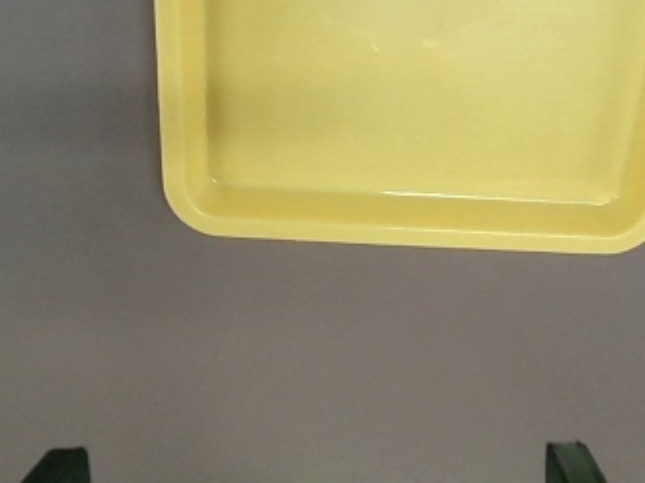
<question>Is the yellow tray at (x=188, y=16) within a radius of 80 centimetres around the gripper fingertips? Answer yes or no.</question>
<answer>Yes.</answer>
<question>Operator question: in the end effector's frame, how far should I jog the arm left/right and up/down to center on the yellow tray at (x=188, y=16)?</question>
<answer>Left 9.7 centimetres; up 12.1 centimetres.</answer>
